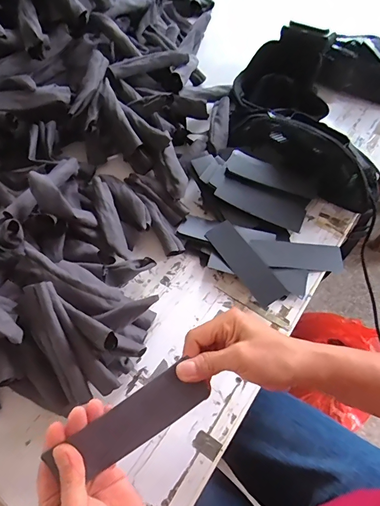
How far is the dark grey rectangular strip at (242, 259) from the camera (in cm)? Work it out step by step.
Opposite edges: (214, 225), (276, 300)
Actual span ≈ 14.6 cm
Span in pixels = √((276 - 214)² + (300 - 225)²) = 97 px
Focal length ≈ 370 px
Distance from the camera = focal length · actual span / span in pixels = 370 · 14.6 / 97 = 55.7 cm
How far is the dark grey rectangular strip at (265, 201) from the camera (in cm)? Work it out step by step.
Opposite edges: (218, 186), (303, 220)
Actual span ≈ 15.2 cm
Span in pixels = √((303 - 218)² + (220 - 186)²) = 92 px
Distance from the camera = focal length · actual span / span in pixels = 370 · 15.2 / 92 = 61.1 cm
